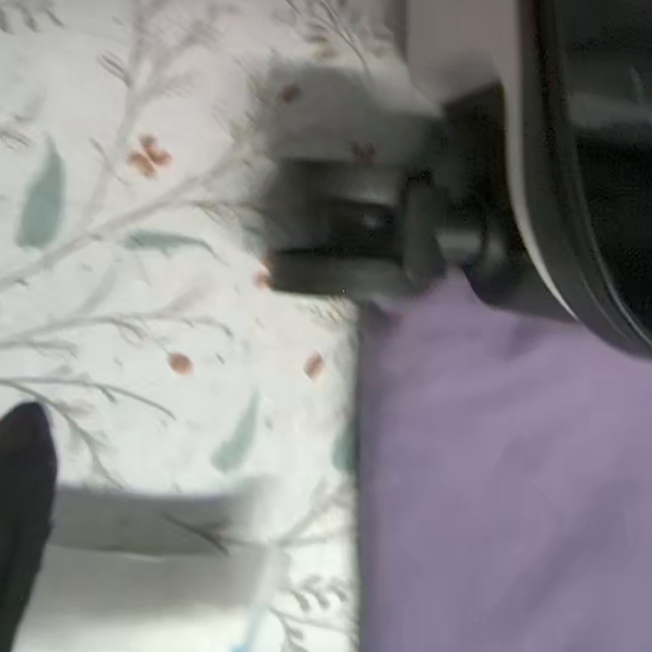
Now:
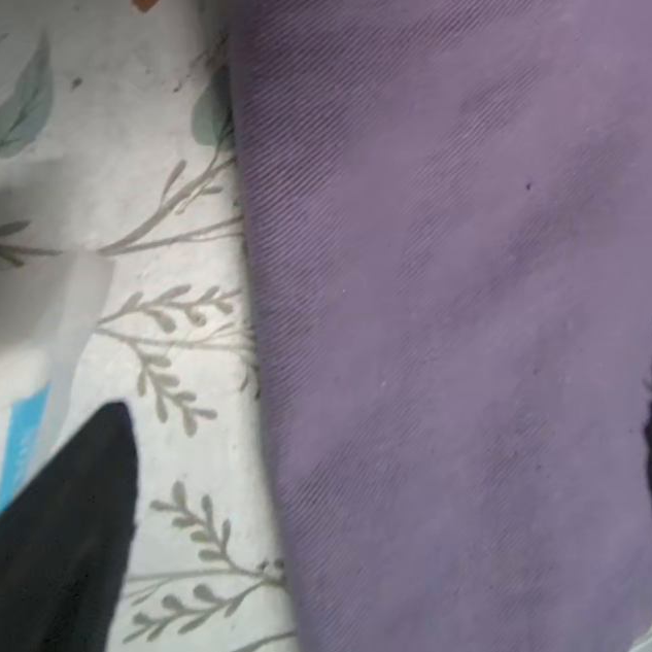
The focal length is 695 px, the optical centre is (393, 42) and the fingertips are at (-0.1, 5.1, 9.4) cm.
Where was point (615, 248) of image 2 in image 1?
[623, 577]
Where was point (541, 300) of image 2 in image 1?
[566, 616]
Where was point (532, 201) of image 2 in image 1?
[561, 530]
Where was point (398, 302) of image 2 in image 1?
[462, 604]
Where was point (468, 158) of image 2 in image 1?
[513, 492]
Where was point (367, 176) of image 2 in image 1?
[444, 502]
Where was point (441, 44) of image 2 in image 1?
[492, 411]
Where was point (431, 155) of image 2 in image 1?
[486, 487]
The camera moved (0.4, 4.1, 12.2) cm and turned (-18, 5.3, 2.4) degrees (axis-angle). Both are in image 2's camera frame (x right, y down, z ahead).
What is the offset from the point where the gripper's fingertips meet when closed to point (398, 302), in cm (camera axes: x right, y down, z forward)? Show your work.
Match in image 1: (462, 604)
Lens distortion: small
Without the rotation = (462, 604) rotated by (18, -5.3, -2.4) degrees = (406, 305)
Parallax in x = 406 - 398 = 8 px, too small to triangulate
Estimated depth ≈ 18.7 cm
Right of the camera ≈ 0.1 cm
Down from the camera ≈ 6.6 cm
Offset = (right, down, depth) - fingertips = (0.1, 6.6, 18.7) - (-0.1, 5.1, 9.4) = (0.2, 1.5, 9.3) cm
Is that point where the fingertips would close? no
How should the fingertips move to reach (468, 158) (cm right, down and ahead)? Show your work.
Match in image 1: (513, 492)
Lens distortion: small, but non-square pixels can throw off triangulation
Estimated depth ≈ 18.4 cm
Right of the camera ≈ 2.0 cm
Down from the camera ≈ 2.9 cm
Offset = (right, down, depth) - fingertips = (2.0, 2.9, 18.4) - (-0.1, 5.1, 9.4) = (2.1, -2.2, 9.0) cm
Is that point where the fingertips would close? no
